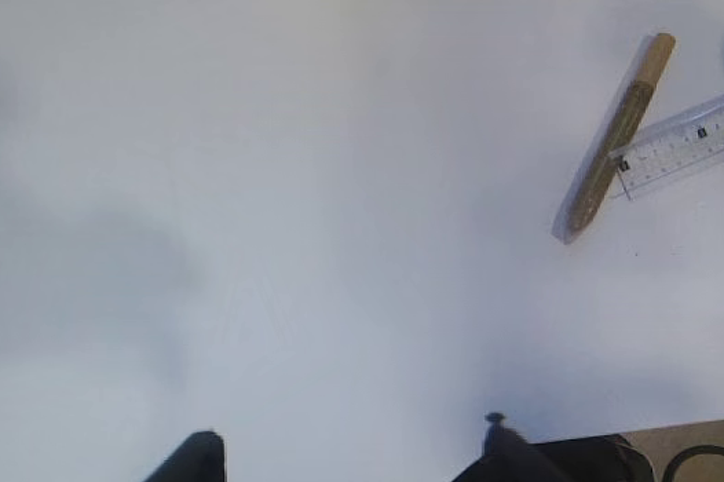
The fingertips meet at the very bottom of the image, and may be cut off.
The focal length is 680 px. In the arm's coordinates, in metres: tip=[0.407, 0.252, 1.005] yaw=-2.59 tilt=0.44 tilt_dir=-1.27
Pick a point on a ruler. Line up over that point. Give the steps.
Ruler: at (702, 137)
Going straight down, the gripper lands at: (293, 385)
Error right in the image: about 0.232 m
Error up in the image: about 0.143 m
Image right, in the arm's axes = (cos(yaw), sin(yaw)) = (cos(-2.59), sin(-2.59)) = (-0.852, -0.524)
Image up, in the arm's axes = (-sin(yaw), cos(yaw)) = (0.524, -0.852)
Move = error right * image right + error up * image up = 0.232 * (-0.852, -0.524) + 0.143 * (0.524, -0.852) = (-0.123, -0.243) m
Target = tip + move = (0.407, 0.252) + (-0.123, -0.243) = (0.284, 0.009) m
Length of the move = sqrt((-0.123)^2 + (-0.243)^2) = 0.272 m
Lined up before moving (within 0.02 m)? 0.272 >= 0.02, so no
